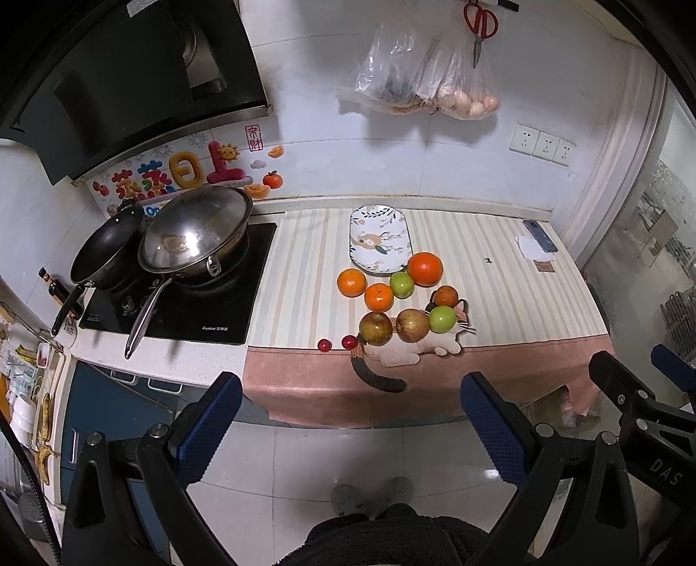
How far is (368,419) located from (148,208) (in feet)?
3.349

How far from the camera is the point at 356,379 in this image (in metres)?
0.494

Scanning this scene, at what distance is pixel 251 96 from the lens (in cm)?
44.0

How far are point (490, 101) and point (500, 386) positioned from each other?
0.661 metres

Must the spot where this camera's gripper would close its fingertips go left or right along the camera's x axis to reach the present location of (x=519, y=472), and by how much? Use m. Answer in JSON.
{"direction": "right", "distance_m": 0.054}

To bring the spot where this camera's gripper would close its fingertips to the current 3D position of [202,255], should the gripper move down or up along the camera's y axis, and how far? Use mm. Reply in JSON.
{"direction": "up", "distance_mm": 118}

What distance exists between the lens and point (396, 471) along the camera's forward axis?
3.259 ft

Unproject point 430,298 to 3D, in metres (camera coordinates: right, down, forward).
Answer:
(0.186, 0.007, 0.596)

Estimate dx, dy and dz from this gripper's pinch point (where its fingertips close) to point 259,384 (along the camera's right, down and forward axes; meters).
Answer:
(-0.180, 0.140, 0.356)

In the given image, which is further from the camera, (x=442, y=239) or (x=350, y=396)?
(x=442, y=239)

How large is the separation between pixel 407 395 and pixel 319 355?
0.193m

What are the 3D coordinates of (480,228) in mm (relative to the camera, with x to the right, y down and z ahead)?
(410, -212, 752)

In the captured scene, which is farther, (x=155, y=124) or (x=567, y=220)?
(x=567, y=220)

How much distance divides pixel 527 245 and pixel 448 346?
1.580 ft

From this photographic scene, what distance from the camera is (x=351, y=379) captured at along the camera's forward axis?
0.492 m

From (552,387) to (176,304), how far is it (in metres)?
1.036

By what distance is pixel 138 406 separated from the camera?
33.04 inches

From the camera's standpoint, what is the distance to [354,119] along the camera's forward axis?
1.898 ft

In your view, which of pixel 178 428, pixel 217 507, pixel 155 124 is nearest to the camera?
pixel 178 428

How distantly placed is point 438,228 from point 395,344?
0.407 meters

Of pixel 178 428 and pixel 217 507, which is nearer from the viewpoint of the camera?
pixel 178 428

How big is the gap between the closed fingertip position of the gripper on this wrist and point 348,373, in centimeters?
38.8

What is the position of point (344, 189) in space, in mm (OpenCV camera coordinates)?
(-17, -323, 764)

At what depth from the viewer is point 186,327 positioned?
0.557 meters

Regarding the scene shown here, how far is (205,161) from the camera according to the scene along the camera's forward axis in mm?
645

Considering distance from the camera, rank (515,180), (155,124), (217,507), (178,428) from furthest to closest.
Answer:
1. (217,507)
2. (515,180)
3. (155,124)
4. (178,428)

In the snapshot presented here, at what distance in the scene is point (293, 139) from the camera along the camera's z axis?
2.043 ft
